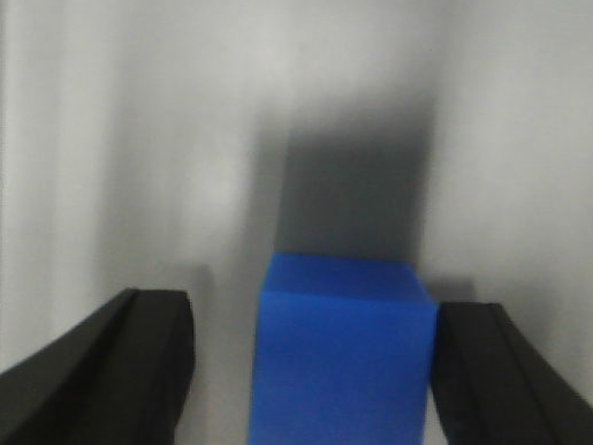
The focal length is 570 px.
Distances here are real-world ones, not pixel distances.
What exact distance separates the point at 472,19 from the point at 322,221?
0.198 feet

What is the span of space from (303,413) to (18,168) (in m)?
0.093

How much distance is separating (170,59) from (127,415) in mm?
88

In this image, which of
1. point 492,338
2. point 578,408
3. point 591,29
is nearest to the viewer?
point 578,408

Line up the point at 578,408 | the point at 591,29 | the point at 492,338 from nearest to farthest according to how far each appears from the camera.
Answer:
1. the point at 578,408
2. the point at 492,338
3. the point at 591,29

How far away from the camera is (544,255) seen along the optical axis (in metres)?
0.144

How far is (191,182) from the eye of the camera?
0.472 feet

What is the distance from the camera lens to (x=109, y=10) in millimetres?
139

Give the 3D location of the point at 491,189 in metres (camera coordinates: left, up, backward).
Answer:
(-0.048, 0.008, -0.142)

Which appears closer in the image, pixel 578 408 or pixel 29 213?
pixel 578 408

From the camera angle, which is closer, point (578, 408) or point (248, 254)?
point (578, 408)

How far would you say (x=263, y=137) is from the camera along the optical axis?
0.141m

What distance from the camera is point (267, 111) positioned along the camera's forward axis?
0.141m

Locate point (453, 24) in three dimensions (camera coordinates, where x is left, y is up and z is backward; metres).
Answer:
(-0.038, 0.047, -0.136)

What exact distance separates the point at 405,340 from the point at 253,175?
5.7 cm

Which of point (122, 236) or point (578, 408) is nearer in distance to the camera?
point (578, 408)

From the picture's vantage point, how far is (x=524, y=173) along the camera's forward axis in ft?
0.463

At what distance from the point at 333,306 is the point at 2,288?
91mm

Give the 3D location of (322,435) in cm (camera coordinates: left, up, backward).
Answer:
(-0.5, -4.2, -11.4)

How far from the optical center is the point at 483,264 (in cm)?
14.5

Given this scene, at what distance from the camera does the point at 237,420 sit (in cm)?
15.4

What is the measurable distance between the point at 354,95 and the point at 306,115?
0.041 feet

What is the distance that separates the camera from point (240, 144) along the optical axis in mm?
142
